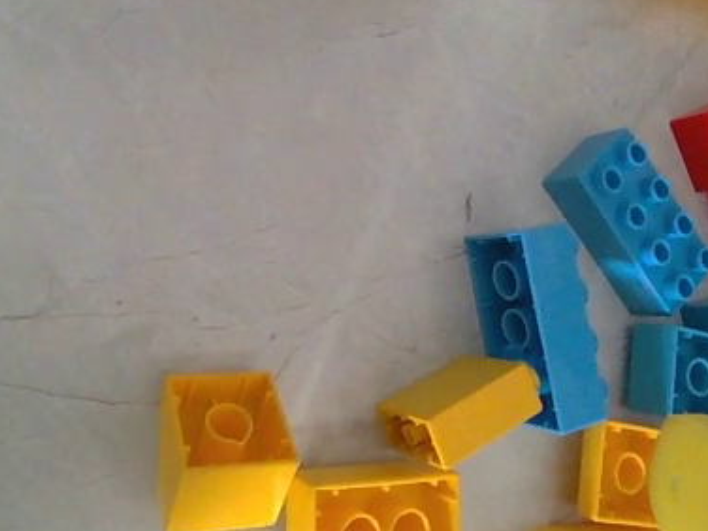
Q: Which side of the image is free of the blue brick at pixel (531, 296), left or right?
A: left
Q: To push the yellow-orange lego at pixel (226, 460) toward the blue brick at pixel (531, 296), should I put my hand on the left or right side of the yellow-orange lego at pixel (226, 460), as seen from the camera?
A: left
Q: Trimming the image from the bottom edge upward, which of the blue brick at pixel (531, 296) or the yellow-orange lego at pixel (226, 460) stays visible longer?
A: the blue brick
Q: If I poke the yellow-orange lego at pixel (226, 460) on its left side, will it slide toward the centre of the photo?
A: yes
